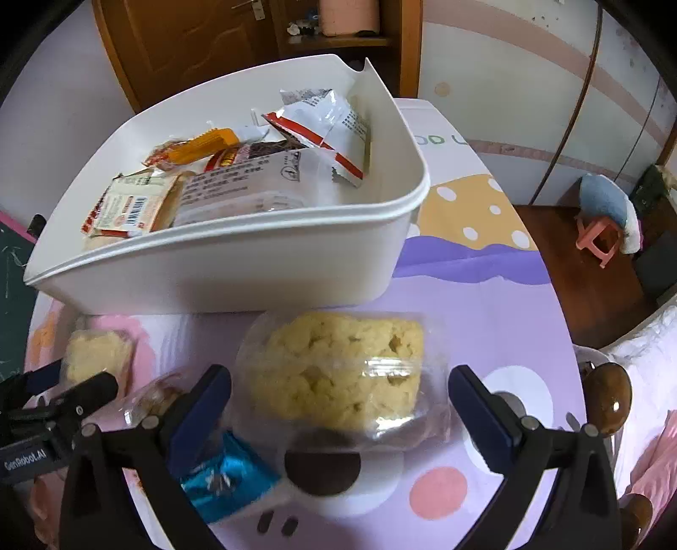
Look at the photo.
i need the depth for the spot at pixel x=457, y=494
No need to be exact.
10 centimeters

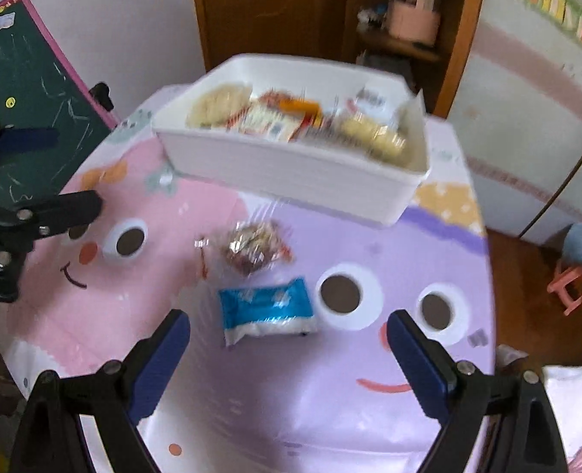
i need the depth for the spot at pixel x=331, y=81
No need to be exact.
38 centimeters

